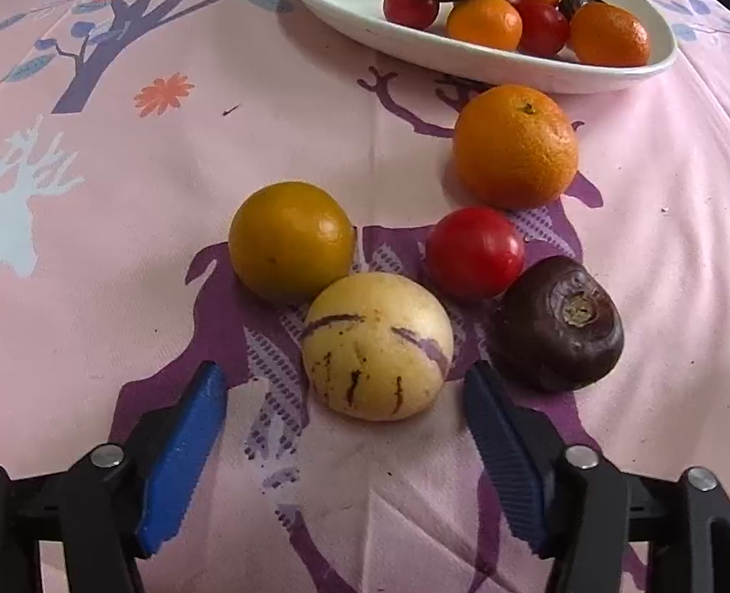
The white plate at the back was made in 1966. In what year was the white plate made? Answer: The white plate was made in 1966.
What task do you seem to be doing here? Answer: picking up fruit
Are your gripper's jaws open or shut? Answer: open
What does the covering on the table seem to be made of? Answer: It seems to be made of printed fabric.
Let me check the distance from the yellow-orange fruit seen at (290, 241) to the red tomato seen at (474, 253). In inches, please. Answer: 2.0
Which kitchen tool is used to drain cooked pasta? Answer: a colander
